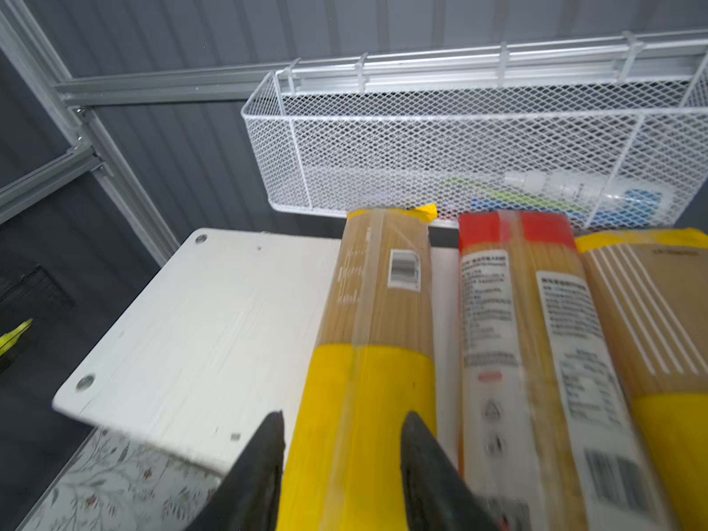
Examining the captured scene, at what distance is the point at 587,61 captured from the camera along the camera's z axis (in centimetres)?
26.9

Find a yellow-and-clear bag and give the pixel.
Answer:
[375, 322]

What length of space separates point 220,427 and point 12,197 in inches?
20.85

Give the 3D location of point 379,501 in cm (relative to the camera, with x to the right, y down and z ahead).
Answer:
(1.2, 10.4, 14.4)

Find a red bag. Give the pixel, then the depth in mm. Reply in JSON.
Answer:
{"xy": [508, 322], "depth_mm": 192}

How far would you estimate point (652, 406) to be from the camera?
16.5 cm

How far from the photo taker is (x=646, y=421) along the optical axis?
16.4 cm

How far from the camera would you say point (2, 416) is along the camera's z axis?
1.539ft

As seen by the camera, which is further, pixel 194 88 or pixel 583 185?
pixel 194 88

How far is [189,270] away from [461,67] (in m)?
0.337

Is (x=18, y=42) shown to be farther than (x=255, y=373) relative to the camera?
Yes

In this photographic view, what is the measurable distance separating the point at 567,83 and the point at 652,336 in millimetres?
221

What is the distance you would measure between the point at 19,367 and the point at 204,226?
373 mm

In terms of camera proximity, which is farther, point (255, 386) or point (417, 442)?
point (255, 386)

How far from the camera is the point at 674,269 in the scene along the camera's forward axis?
0.680 feet

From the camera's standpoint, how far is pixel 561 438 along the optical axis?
0.483ft

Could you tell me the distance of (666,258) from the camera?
0.702ft

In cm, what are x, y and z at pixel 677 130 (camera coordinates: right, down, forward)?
(21.2, -8.3, 20.2)

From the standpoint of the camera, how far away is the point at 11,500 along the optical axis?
0.494m
